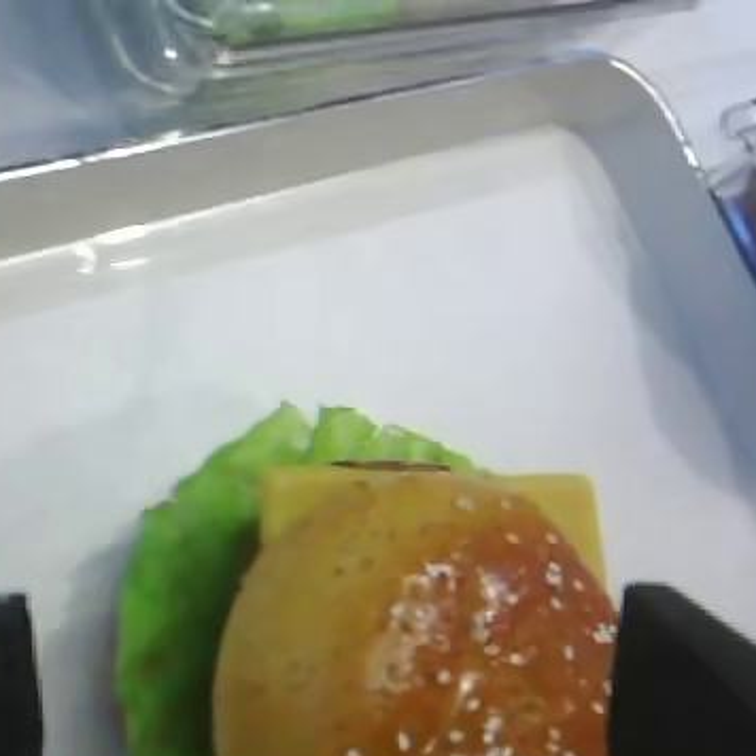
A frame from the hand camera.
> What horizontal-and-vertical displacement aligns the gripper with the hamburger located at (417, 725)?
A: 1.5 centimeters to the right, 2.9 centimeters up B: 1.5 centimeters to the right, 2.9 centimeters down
B
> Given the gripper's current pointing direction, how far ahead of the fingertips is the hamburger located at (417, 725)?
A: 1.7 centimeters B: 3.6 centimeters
B
